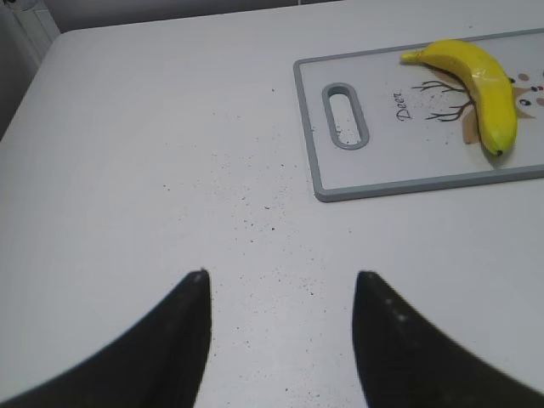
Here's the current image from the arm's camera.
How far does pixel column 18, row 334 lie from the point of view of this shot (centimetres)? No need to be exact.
35 cm

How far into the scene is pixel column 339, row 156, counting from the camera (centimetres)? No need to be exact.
43 cm

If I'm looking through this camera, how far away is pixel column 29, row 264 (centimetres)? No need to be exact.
39 cm

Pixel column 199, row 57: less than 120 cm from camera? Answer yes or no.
Yes

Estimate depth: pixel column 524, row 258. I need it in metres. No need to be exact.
0.35 m

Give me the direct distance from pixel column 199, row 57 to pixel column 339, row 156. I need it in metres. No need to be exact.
0.26 m

